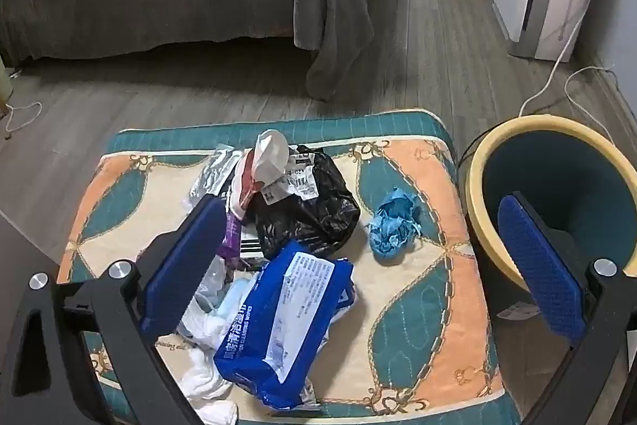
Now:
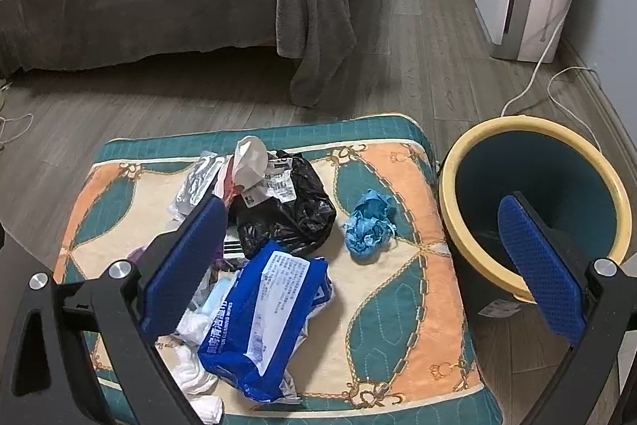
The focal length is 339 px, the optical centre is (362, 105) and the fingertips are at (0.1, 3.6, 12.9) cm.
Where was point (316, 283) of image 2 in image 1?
[340, 285]
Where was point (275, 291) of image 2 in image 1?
[298, 294]
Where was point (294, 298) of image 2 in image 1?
[318, 301]
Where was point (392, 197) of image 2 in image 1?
[416, 196]
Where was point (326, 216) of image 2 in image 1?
[350, 214]
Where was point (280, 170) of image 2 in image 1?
[301, 166]
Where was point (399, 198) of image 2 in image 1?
[424, 197]
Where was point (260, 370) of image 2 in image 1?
[280, 376]
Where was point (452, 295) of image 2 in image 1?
[476, 298]
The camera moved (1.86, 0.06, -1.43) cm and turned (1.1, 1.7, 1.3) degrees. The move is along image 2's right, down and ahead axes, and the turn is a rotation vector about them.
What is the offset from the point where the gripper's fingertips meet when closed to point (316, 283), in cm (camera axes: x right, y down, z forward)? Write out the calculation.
Same point in image 1: (340, 285)
Lens distortion: too large to triangulate
Depth ≈ 26.4 cm
Right of the camera ≈ -4.0 cm
Down from the camera ≈ 15.5 cm
Offset = (right, down, depth) - fingertips = (-4.0, 15.5, 26.4) - (0.1, 3.6, 12.9) = (-4.1, 11.9, 13.5) cm
Between the fingers? no
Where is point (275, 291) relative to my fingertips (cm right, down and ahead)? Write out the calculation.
Same point in image 1: (298, 294)
Lens distortion: too large to triangulate
Depth ≈ 24.3 cm
Right of the camera ≈ -7.2 cm
Down from the camera ≈ 15.4 cm
Offset = (right, down, depth) - fingertips = (-7.2, 15.4, 24.3) - (0.1, 3.6, 12.9) = (-7.3, 11.8, 11.4) cm
Between the fingers? no
